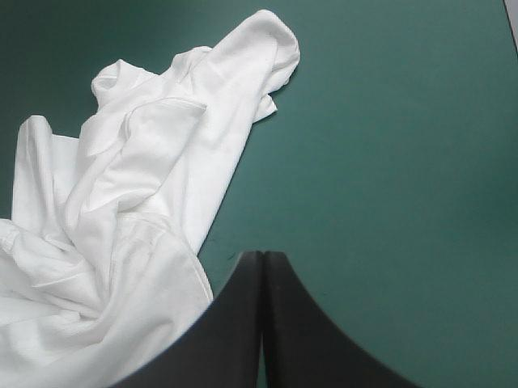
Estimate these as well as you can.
What's the straight-line gap from fingertip to the T-shirt at 121,203?
0.272 meters.
